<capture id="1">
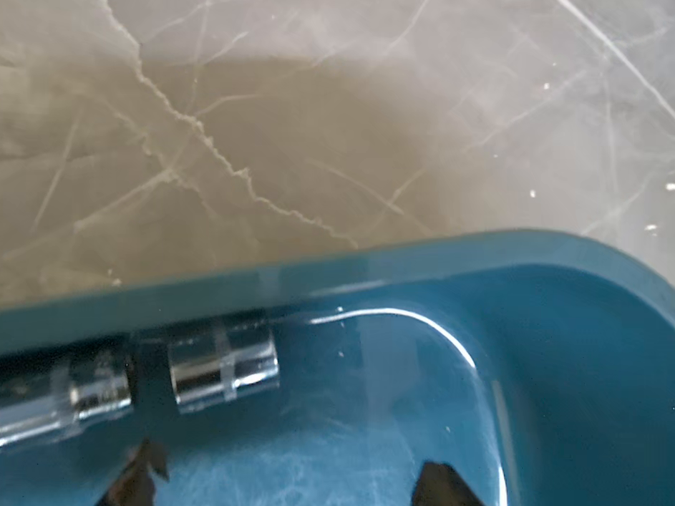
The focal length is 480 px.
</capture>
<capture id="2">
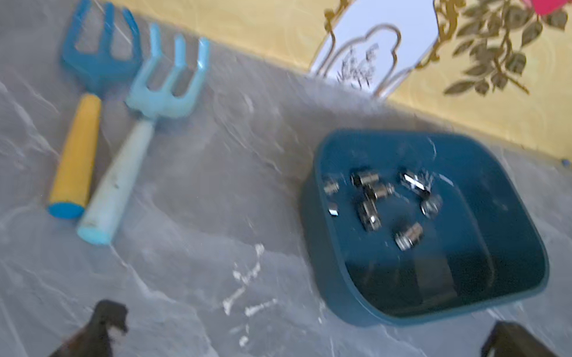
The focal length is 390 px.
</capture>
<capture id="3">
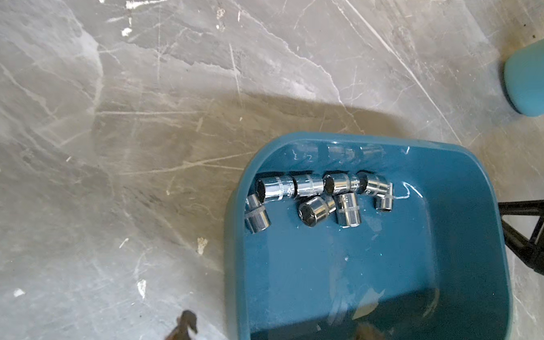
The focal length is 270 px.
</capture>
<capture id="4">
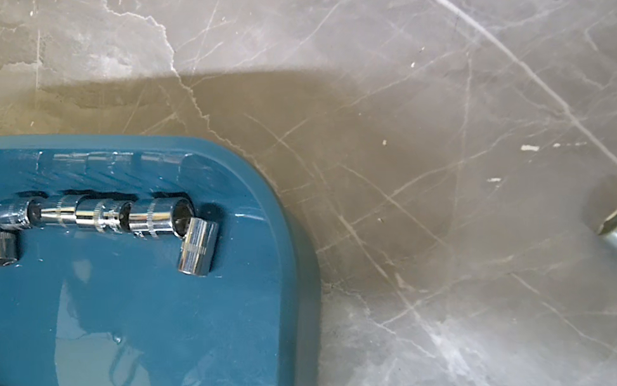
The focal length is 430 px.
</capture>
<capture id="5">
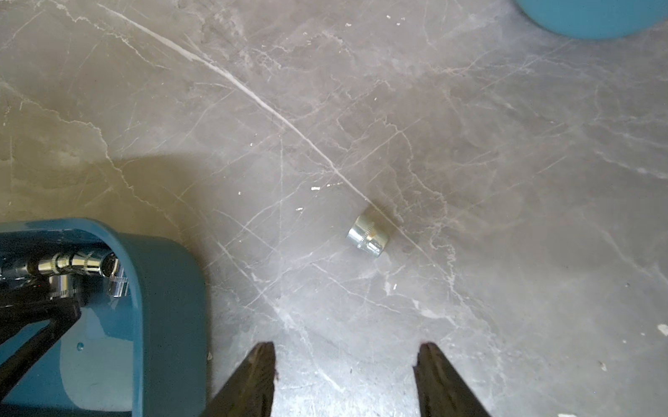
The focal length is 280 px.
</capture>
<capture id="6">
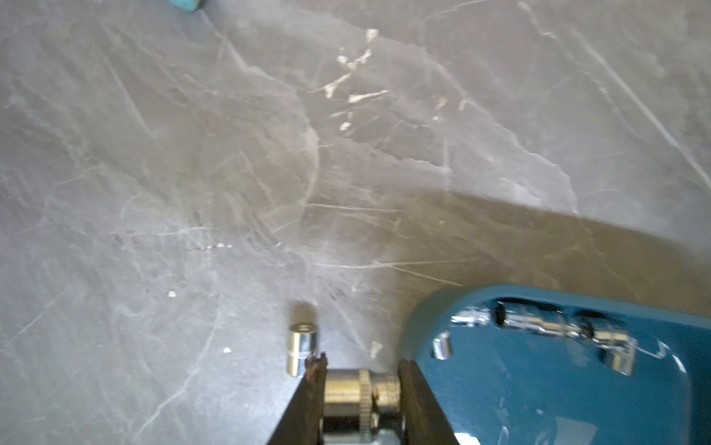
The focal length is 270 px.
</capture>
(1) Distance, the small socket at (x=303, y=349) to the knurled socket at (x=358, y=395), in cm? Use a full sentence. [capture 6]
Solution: The 3D distance between the small socket at (x=303, y=349) and the knurled socket at (x=358, y=395) comes to 10.1 cm.
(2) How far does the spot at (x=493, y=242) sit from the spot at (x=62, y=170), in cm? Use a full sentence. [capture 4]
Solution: Measured point to point, the spot at (x=62, y=170) and the spot at (x=493, y=242) are 19.7 cm apart.
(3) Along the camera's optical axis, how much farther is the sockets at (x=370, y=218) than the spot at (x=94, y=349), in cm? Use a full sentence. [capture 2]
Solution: Seen from the camera, the sockets at (x=370, y=218) lie further off than the spot at (x=94, y=349) by about 31.5 cm.
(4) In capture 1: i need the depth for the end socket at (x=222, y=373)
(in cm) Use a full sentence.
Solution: The camera is separated from the end socket at (x=222, y=373) by 11.0 cm.
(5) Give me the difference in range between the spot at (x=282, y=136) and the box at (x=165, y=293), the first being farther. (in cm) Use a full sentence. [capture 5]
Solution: From the viewpoint, the spot at (x=282, y=136) is farther than the box at (x=165, y=293) by approximately 4.6 cm.
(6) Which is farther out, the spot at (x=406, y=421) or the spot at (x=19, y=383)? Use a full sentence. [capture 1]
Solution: Of the spot at (x=406, y=421) and the spot at (x=19, y=383), the one farther from the camera is the spot at (x=406, y=421).
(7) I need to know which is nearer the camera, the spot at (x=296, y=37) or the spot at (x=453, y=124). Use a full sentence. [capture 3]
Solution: Of the spot at (x=453, y=124) and the spot at (x=296, y=37), the one nearer the lens is the spot at (x=296, y=37).
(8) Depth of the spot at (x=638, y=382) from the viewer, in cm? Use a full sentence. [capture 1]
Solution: Looking through the camera, the spot at (x=638, y=382) is about 11.3 cm away.
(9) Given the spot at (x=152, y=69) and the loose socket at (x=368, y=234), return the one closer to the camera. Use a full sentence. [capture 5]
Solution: Between the spot at (x=152, y=69) and the loose socket at (x=368, y=234), the lens is nearest to the loose socket at (x=368, y=234).
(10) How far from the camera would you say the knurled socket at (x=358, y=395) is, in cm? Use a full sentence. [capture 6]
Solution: Judging by eye, the knurled socket at (x=358, y=395) is 7.7 cm from the camera.
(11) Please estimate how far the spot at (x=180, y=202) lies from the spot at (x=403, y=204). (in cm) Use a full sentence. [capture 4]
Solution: The spot at (x=180, y=202) and the spot at (x=403, y=204) are 10.4 cm apart.
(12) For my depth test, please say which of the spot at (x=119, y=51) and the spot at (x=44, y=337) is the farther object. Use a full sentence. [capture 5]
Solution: Of the spot at (x=119, y=51) and the spot at (x=44, y=337), the one farther from the camera is the spot at (x=119, y=51).
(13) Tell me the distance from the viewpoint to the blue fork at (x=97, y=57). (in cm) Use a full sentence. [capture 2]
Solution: The estimated depth of the blue fork at (x=97, y=57) from the camera is 37.6 cm.
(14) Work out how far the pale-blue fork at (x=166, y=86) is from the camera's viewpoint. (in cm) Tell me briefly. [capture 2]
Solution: The pale-blue fork at (x=166, y=86) sits 38.9 cm from the camera.
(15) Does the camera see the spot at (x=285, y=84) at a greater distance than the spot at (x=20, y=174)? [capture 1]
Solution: Yes.
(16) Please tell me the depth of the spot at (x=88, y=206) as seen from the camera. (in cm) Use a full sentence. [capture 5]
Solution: The distance from the camera to the spot at (x=88, y=206) comes out to 23.7 cm.
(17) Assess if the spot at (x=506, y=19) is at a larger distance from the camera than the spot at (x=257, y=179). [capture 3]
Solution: Yes.
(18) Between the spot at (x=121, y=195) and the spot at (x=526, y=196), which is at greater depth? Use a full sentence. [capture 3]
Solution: For the spot at (x=121, y=195) versus the spot at (x=526, y=196), the deeper object is the spot at (x=526, y=196).
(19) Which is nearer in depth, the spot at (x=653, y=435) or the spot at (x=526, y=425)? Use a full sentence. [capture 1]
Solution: In the depth comparison of the spot at (x=653, y=435) and the spot at (x=526, y=425), the closer one is the spot at (x=653, y=435).
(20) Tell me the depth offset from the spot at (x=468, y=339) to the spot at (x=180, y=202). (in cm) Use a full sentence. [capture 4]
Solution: Relative to the spot at (x=468, y=339), the spot at (x=180, y=202) is further back by 2.9 cm.
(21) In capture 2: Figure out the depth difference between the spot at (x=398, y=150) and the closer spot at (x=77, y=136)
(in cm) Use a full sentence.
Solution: Depth-wise, the spot at (x=398, y=150) exceeds the spot at (x=77, y=136) by 9.8 cm.
